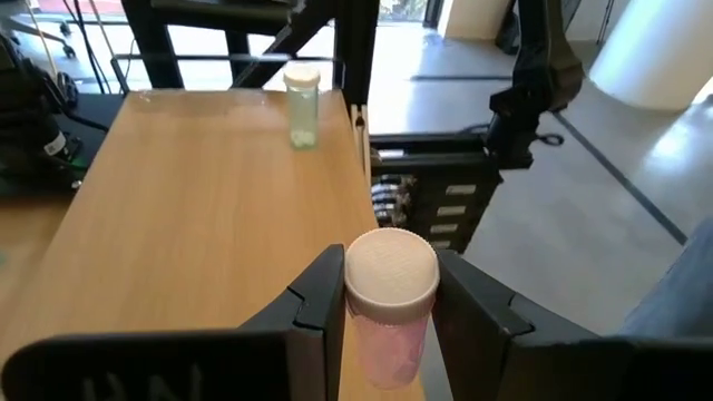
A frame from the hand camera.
Give the up/down error between the gripper's forward axis and the pink bottle seen at (392, 262), measured in the wrist camera view. In cm, please. -> 0.5 centimetres up.
